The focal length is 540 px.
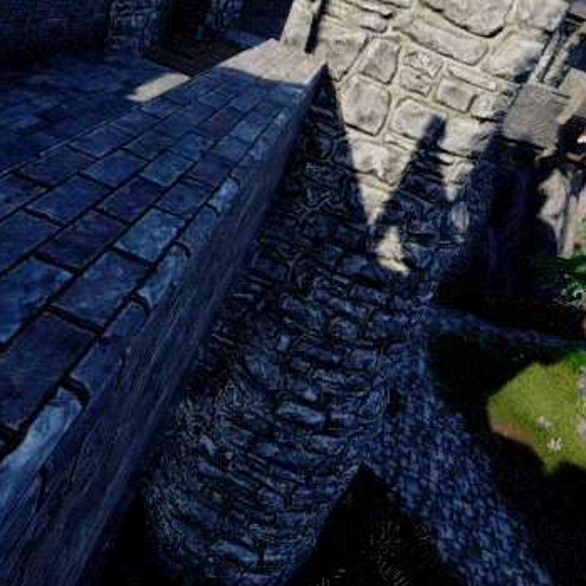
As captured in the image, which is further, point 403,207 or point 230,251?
point 403,207

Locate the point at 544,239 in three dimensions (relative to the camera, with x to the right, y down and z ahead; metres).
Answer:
(12.94, -3.11, 30.57)

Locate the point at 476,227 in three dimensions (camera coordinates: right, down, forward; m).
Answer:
(9.08, -3.58, 29.04)

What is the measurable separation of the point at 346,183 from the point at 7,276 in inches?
301

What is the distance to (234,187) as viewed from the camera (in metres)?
3.02

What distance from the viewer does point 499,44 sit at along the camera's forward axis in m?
7.63

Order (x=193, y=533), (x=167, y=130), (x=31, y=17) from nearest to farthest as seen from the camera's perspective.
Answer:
(x=167, y=130)
(x=31, y=17)
(x=193, y=533)

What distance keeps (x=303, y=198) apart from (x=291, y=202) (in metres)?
0.21

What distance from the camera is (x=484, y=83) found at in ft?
26.0

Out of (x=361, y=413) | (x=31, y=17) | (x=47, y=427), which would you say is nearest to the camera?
(x=47, y=427)

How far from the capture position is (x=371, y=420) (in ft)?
37.1

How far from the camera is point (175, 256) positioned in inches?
87.1

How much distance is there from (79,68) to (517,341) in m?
23.6

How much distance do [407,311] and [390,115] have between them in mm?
3528

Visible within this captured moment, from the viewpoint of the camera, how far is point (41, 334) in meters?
1.58

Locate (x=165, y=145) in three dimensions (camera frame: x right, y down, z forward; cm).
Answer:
(-79, -91, 311)

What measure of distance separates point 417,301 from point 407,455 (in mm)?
9887

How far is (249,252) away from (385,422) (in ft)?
43.3

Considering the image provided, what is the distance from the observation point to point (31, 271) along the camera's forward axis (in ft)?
5.85

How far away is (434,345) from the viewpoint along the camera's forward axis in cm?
2456

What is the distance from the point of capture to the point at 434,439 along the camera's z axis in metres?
19.6

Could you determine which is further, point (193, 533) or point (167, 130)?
point (193, 533)

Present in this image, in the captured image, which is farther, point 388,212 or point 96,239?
point 388,212
